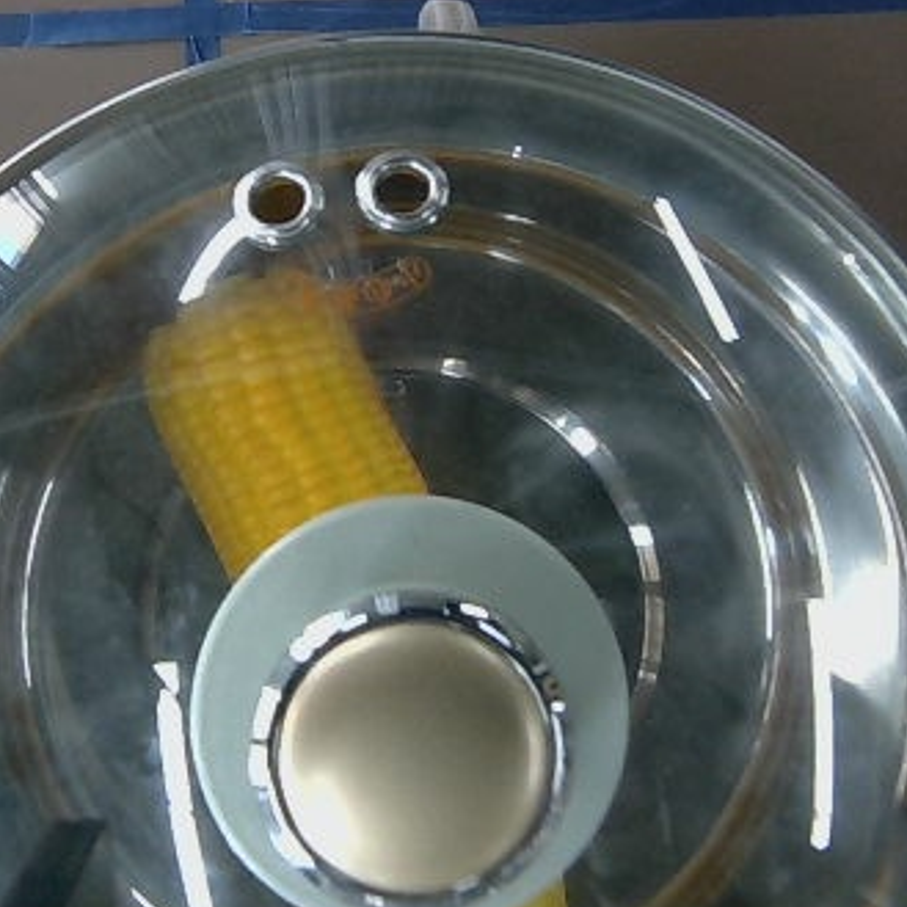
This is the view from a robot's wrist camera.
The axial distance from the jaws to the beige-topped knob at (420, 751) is 0.3 inches.
